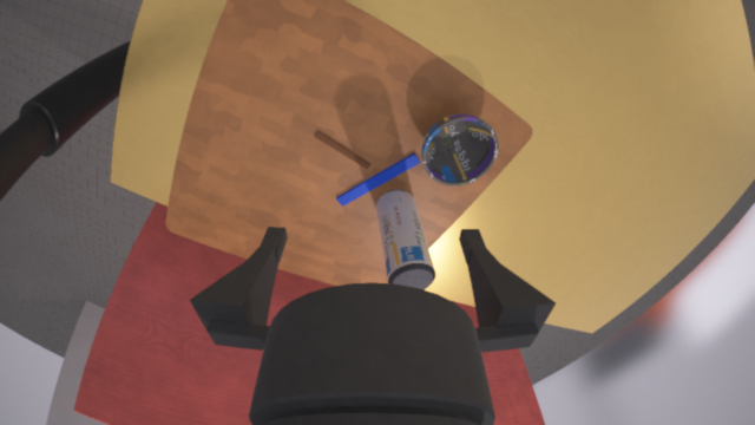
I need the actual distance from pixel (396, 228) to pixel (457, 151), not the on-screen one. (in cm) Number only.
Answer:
12.3
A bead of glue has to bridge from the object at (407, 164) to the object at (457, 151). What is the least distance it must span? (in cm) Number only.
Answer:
1.9
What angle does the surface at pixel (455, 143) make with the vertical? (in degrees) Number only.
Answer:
90
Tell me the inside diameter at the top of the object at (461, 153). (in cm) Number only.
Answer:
8.3
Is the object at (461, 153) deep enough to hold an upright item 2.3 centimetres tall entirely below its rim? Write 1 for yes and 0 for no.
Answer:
1
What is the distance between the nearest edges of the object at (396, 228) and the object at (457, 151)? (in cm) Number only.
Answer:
5.1
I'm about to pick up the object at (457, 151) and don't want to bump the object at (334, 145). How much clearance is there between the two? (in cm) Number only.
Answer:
6.7
